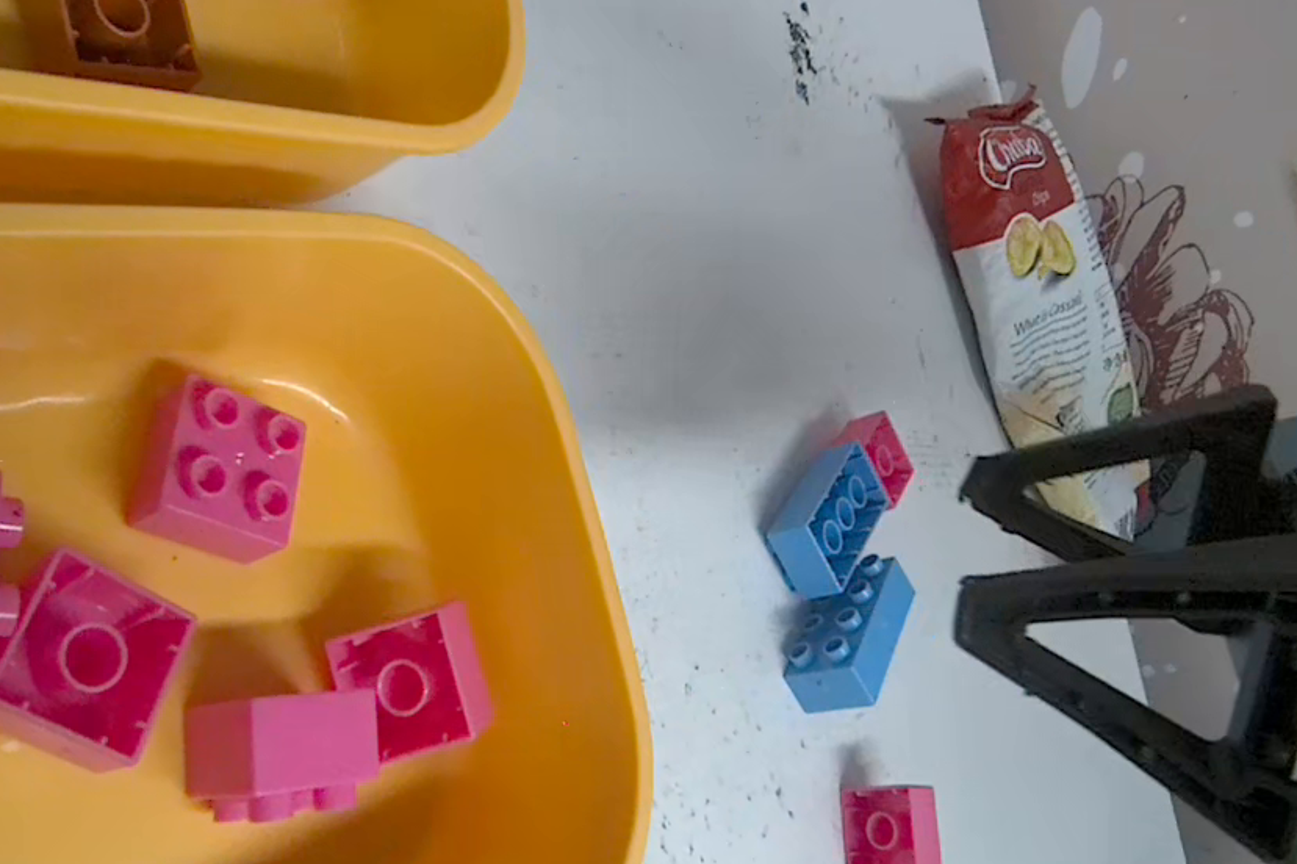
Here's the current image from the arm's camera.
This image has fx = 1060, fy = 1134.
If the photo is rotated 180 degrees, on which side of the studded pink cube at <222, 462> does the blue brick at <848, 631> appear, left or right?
left
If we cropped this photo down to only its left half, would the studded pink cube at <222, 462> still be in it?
yes
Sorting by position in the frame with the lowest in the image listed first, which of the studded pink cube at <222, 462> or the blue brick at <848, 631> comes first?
the blue brick
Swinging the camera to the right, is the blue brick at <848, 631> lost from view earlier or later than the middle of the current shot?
later
